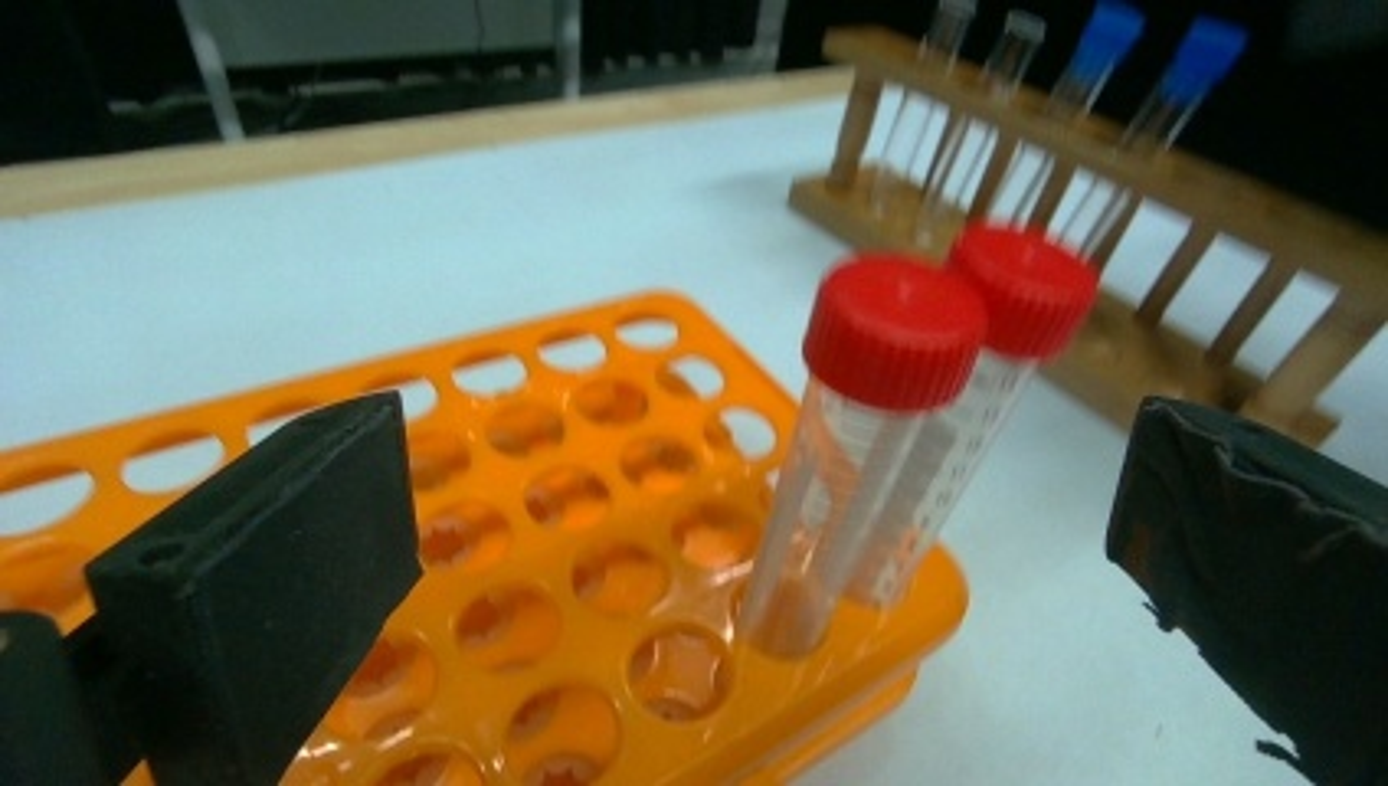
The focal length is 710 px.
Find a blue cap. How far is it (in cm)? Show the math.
Position in the image: (1212, 47)
Edge pixels: (1179, 48), (1224, 74)
Size in the image = √((1224 − 1179)² + (74 − 48)²) = 52 px
Physical size ≈ 1.6 cm
Distance = focal length × physical size ÷ size in the image = 710 × 1.6 ÷ 52 = 21.8 cm
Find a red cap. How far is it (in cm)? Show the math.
Position in the image: (898, 319)
Edge pixels: (817, 304), (974, 363)
Size in the image = √((974 − 817)² + (363 − 304)²) = 168 px
Physical size ≈ 2.0 cm
Distance = focal length × physical size ÷ size in the image = 710 × 2.0 ÷ 168 = 8.5 cm
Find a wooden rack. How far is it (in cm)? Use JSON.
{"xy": [1134, 358], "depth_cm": 27.8}
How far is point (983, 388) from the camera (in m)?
0.104
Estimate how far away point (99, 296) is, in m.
0.253
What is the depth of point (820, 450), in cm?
9.8
